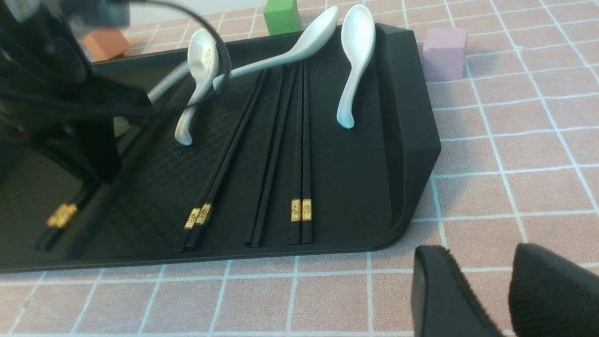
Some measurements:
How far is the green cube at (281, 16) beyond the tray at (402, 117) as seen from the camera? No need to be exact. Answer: about 19 cm
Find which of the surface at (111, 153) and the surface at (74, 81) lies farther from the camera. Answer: the surface at (111, 153)
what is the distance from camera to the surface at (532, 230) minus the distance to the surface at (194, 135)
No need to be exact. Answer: about -15 cm
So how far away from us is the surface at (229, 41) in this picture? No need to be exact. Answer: about 54 cm
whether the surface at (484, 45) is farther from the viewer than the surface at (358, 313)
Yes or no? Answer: yes
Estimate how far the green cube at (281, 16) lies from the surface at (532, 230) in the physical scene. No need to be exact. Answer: about 35 cm
